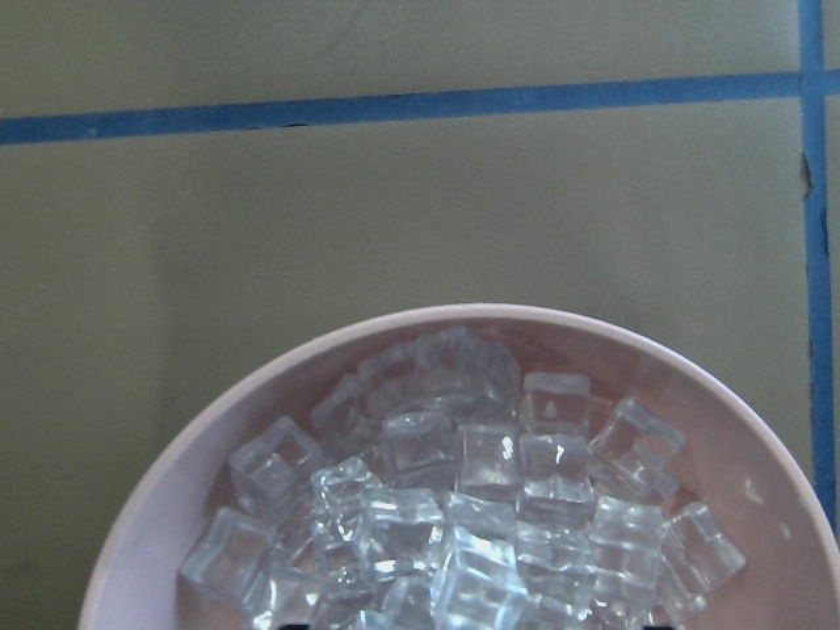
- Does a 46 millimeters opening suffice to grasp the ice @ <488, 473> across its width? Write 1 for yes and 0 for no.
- 1
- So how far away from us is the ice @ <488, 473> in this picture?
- 19.6 centimeters
